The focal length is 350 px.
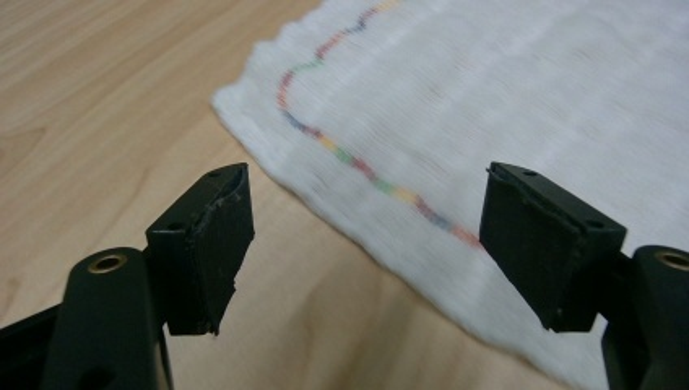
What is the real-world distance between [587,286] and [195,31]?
0.717ft

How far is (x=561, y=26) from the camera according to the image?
191mm

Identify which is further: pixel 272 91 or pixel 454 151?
pixel 272 91

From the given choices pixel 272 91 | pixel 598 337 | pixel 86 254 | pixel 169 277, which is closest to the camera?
pixel 169 277

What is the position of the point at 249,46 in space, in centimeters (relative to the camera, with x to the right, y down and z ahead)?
(-5.3, -8.2, 19.4)

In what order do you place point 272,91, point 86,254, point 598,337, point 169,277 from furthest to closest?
point 272,91 → point 86,254 → point 598,337 → point 169,277

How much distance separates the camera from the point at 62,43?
0.20 m

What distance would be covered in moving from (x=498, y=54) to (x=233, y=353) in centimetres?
18.6

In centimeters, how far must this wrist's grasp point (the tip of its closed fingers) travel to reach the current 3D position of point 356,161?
5.1

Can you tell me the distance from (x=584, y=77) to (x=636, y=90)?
24 millimetres

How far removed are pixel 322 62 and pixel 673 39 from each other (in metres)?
0.18

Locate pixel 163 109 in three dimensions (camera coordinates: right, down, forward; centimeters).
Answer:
(-9.1, -4.3, 17.6)

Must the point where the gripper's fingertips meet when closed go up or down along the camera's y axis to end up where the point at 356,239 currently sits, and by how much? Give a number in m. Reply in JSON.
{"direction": "down", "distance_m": 0.022}

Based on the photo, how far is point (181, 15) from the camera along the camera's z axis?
20.8 centimetres

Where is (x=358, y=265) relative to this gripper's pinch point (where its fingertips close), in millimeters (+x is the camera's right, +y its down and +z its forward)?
(1, 32, 29)

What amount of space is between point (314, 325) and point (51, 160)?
147mm

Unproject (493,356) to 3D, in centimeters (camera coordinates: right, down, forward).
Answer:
(5.1, 5.5, 12.0)

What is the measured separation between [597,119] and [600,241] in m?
0.13

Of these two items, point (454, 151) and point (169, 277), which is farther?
point (454, 151)

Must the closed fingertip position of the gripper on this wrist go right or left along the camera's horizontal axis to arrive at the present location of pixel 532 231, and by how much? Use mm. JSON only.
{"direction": "right", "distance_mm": 37}

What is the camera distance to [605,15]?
0.634ft

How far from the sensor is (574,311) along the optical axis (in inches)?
2.82

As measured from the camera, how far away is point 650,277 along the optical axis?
60mm

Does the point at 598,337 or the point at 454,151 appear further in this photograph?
the point at 454,151

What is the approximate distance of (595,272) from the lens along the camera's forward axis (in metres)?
0.07

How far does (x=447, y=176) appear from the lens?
6.00 inches

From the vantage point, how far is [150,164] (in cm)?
16.1
